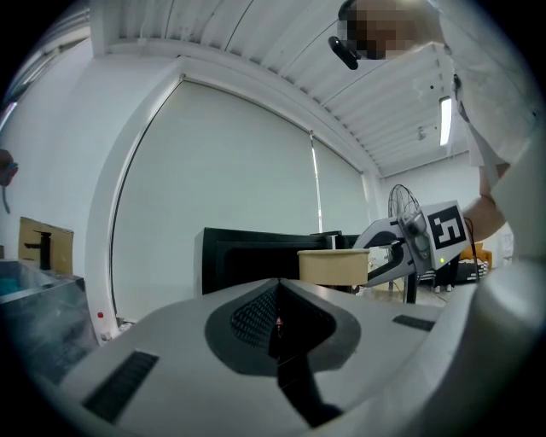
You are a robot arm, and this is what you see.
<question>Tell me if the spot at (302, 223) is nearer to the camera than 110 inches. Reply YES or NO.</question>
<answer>YES</answer>
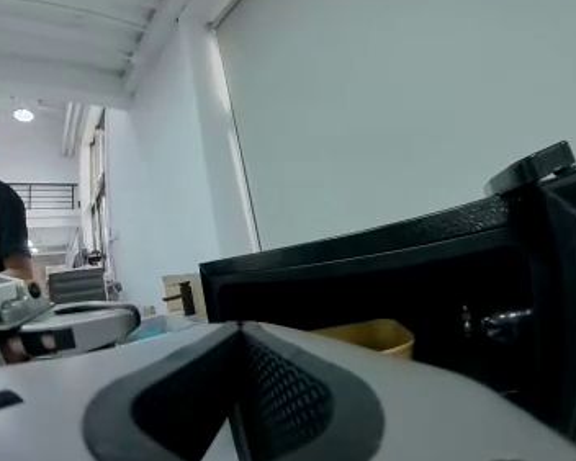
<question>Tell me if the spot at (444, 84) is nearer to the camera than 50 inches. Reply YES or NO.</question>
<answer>YES</answer>
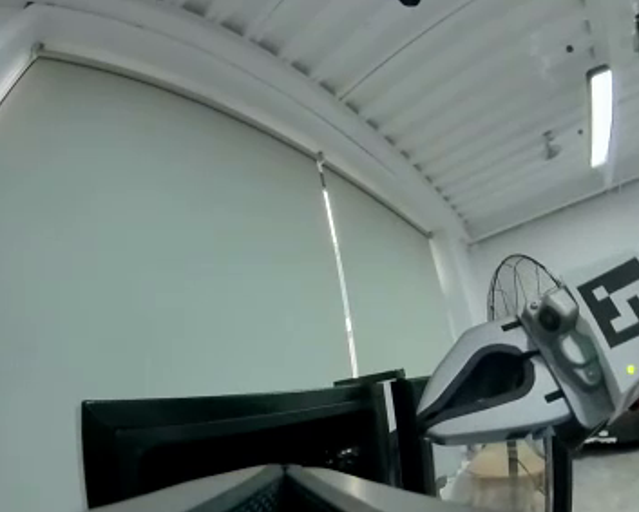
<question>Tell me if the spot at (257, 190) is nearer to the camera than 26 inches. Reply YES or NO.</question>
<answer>NO</answer>
